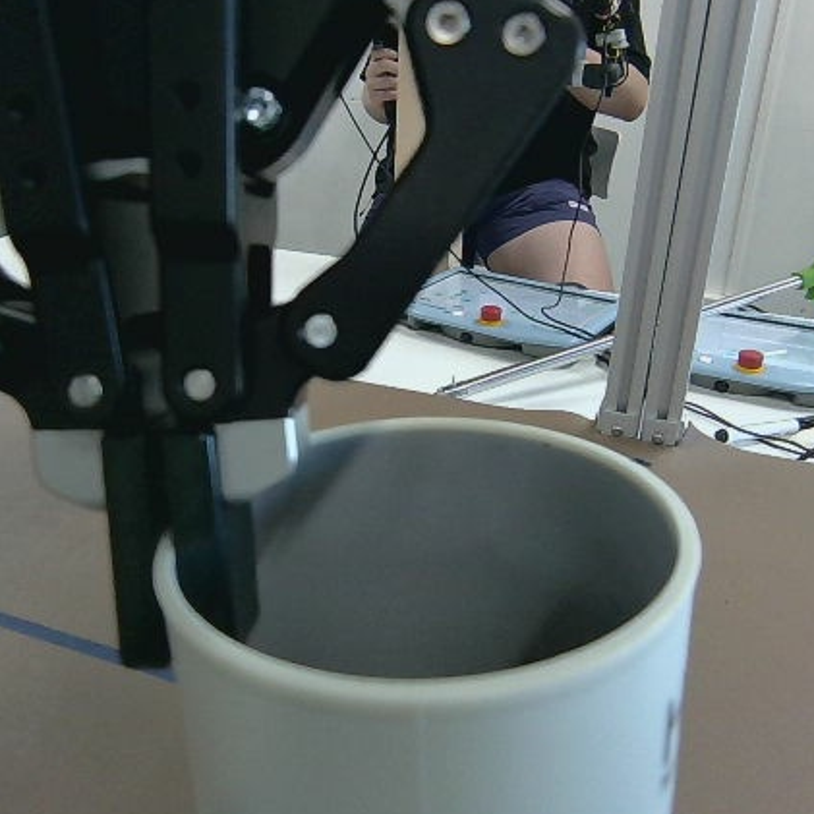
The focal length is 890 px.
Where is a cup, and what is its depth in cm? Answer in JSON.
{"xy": [410, 658], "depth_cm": 18.2}
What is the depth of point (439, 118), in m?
0.12
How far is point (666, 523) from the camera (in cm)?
14.1
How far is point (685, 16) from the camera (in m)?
0.60
